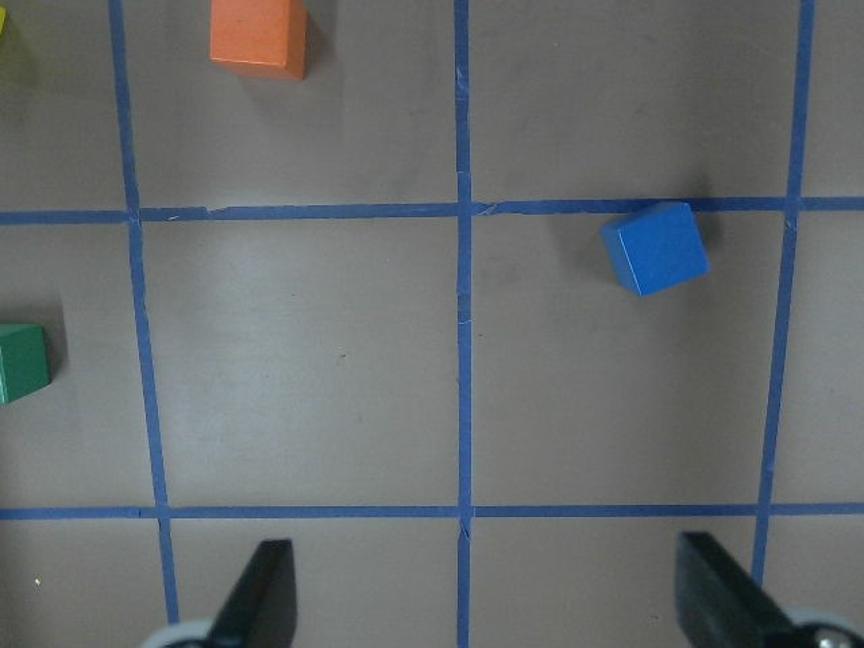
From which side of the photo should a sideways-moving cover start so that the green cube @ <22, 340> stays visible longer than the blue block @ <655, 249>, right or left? Right.
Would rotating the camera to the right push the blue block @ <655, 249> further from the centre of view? No.
